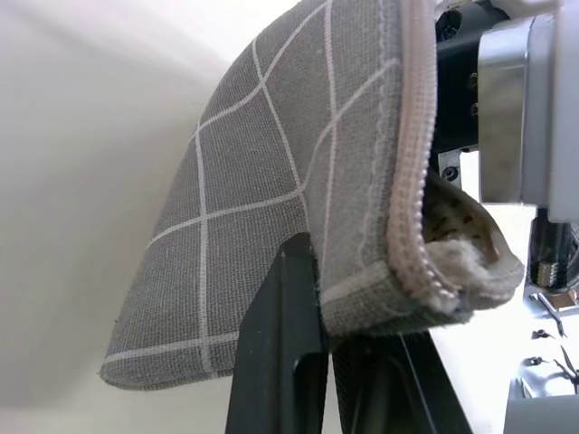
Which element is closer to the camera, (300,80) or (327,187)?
(327,187)

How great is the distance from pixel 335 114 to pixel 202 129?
79 mm

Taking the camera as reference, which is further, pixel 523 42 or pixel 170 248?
pixel 170 248

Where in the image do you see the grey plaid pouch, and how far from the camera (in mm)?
(271, 209), 105 mm

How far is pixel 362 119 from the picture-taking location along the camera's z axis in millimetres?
66

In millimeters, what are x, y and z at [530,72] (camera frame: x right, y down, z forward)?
(51, -31, 75)

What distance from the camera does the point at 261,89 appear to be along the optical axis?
12.4 cm

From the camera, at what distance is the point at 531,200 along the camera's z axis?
8.2 centimetres

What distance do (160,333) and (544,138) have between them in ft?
0.332

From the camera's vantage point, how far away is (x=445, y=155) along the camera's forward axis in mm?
133

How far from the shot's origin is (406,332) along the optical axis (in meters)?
0.059

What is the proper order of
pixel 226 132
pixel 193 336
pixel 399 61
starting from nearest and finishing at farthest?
1. pixel 399 61
2. pixel 193 336
3. pixel 226 132

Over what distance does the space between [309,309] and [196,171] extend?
0.082 meters

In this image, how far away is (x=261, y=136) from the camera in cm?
11.9

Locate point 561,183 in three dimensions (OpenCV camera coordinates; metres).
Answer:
(0.059, -0.007, 0.076)

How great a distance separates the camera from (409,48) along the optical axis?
64 millimetres

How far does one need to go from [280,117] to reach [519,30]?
0.216ft

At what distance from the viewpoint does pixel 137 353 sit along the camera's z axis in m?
0.091
